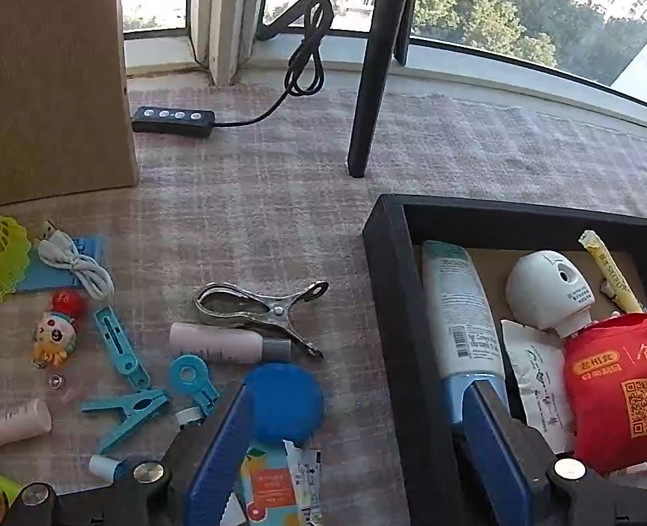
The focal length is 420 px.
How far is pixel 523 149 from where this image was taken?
15.43 inches

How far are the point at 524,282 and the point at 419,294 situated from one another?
0.324 feet

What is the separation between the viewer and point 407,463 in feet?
0.735

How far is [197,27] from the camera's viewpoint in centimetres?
31.1

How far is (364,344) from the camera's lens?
264 millimetres

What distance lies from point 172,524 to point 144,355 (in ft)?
0.612

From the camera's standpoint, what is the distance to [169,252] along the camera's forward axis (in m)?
0.267

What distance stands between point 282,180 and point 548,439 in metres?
0.258

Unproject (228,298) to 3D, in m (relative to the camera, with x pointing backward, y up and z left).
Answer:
(-0.251, -0.022, 0.058)

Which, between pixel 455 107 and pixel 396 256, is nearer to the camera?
pixel 396 256

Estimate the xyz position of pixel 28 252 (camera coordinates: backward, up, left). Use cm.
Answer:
(-22.4, 0.9, 19.5)

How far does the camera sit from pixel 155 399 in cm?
21.3

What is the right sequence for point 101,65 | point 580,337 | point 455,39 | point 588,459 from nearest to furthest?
point 588,459 → point 101,65 → point 580,337 → point 455,39

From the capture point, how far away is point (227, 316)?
23.2 centimetres

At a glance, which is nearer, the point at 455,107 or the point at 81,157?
the point at 81,157

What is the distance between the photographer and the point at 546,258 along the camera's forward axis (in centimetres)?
27.0

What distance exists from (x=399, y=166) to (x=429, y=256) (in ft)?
0.315

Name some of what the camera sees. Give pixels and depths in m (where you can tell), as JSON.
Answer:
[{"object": "blue round lid", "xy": [284, 400], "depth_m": 0.224}, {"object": "pink bottle", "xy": [224, 343], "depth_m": 0.230}, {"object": "black tray", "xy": [406, 332], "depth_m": 0.230}, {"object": "orange-print tube", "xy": [278, 524], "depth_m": 0.191}, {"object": "ring light tripod", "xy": [377, 62]}, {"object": "white cable", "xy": [77, 259]}]
